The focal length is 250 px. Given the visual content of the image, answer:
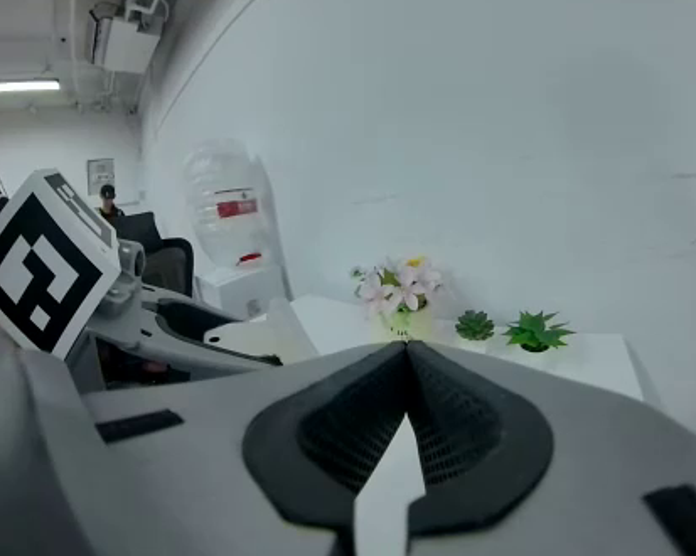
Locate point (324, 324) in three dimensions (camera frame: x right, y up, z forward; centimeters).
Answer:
(-6.4, -12.4, 70.8)

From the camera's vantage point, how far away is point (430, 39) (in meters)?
0.42

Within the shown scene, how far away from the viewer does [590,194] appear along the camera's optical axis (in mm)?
327

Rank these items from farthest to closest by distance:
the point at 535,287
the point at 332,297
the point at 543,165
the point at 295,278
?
the point at 295,278 > the point at 332,297 > the point at 535,287 > the point at 543,165

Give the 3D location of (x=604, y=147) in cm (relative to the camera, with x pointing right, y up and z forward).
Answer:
(46.9, 22.1, 27.7)

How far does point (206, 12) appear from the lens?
3.835 feet

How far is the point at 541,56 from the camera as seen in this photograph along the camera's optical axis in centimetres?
28.2

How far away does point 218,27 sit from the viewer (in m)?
1.07

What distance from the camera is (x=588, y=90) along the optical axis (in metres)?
0.25

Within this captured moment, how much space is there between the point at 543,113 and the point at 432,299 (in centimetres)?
43.8

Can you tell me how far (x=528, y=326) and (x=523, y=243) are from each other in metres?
0.19

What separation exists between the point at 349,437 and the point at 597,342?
0.54m

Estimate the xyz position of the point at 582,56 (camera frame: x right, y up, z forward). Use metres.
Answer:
(0.432, 0.405, 0.229)

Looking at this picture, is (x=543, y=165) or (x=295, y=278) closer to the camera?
(x=543, y=165)

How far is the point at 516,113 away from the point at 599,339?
495 mm

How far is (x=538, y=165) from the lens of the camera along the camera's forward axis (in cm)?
37.8

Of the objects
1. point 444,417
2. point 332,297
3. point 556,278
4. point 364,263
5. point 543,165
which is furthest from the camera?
point 332,297

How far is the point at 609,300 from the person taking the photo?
362 millimetres

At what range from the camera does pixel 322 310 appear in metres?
0.79

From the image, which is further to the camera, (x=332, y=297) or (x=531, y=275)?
(x=332, y=297)

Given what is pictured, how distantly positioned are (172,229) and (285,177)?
2015mm

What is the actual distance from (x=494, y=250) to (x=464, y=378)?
20.31 inches
